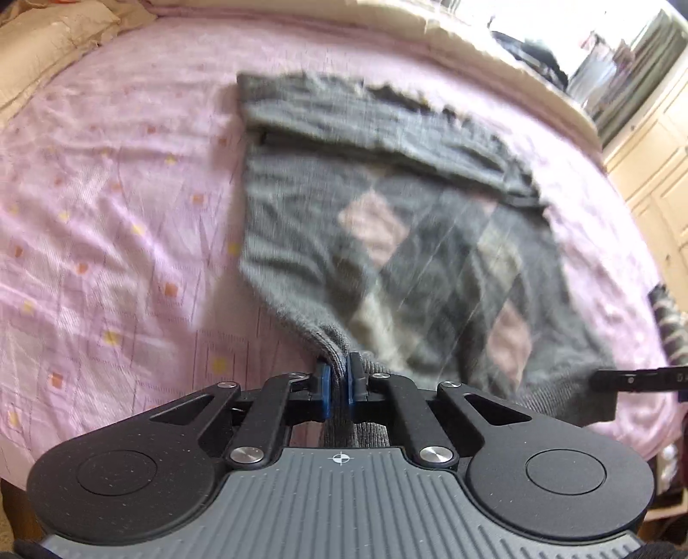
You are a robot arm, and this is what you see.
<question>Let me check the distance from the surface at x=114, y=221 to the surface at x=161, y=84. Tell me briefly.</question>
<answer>Roughly 0.243 m.</answer>
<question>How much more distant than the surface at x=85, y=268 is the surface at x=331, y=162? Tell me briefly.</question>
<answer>0.117 m farther.</answer>
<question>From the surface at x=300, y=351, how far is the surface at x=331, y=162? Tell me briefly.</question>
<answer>My estimate is 0.191 m.</answer>
